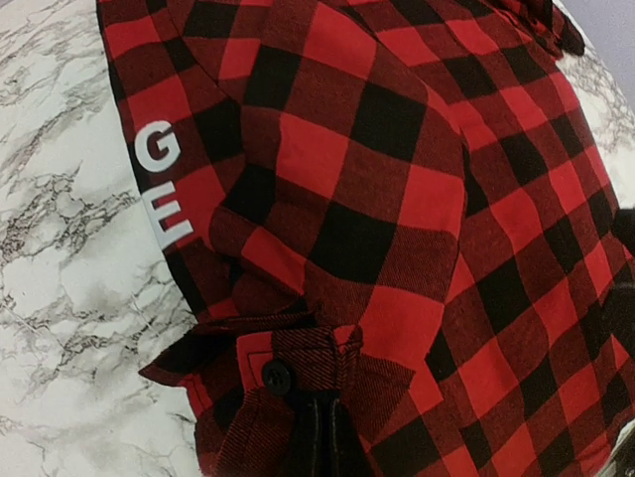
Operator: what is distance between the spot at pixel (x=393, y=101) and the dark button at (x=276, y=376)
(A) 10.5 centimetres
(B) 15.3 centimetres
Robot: (B) 15.3 centimetres
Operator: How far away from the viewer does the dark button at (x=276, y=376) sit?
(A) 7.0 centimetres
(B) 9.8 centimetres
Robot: (B) 9.8 centimetres
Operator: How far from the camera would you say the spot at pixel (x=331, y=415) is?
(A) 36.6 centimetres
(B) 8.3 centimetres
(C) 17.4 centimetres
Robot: (B) 8.3 centimetres
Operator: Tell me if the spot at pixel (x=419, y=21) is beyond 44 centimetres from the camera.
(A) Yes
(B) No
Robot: (B) No
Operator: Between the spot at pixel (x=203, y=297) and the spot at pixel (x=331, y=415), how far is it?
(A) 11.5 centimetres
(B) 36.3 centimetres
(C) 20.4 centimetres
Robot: (A) 11.5 centimetres
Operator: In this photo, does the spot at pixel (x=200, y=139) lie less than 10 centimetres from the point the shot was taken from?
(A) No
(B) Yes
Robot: (A) No
